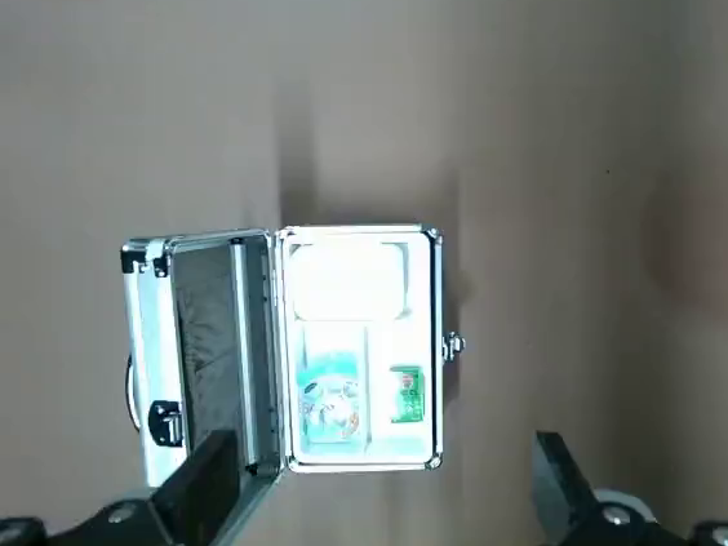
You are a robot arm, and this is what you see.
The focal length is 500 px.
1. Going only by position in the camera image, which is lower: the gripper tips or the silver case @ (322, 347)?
The gripper tips
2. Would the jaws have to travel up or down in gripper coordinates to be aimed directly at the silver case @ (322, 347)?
Down
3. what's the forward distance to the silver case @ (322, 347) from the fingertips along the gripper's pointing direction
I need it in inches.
About 14.5 inches
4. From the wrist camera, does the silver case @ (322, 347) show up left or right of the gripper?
Left
